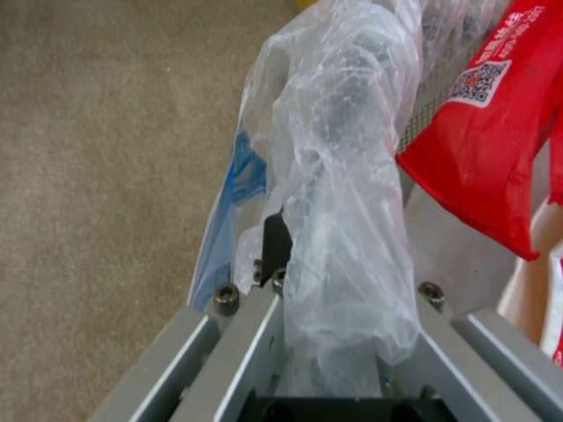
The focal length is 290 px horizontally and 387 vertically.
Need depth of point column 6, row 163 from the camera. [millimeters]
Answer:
approximately 414 millimeters
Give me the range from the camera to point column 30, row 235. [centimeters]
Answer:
approximately 38.6 centimeters
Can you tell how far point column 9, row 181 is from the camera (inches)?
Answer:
approximately 16.0 inches
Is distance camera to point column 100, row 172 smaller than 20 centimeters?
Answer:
no
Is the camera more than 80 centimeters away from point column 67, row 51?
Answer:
no
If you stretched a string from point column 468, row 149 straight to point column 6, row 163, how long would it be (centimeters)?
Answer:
approximately 56.6 centimeters
